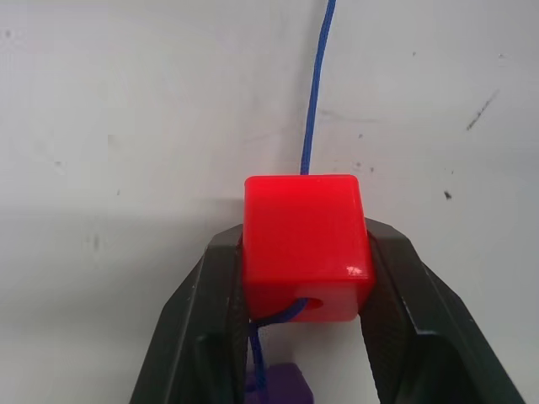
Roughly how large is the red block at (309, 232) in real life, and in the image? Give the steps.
True span ≈ 3.9 cm
Endpoints: (309, 175), (309, 321)
Apparent span = 321 - 175 = 146 px
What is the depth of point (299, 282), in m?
0.071
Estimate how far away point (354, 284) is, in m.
0.071
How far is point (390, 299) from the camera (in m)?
0.064
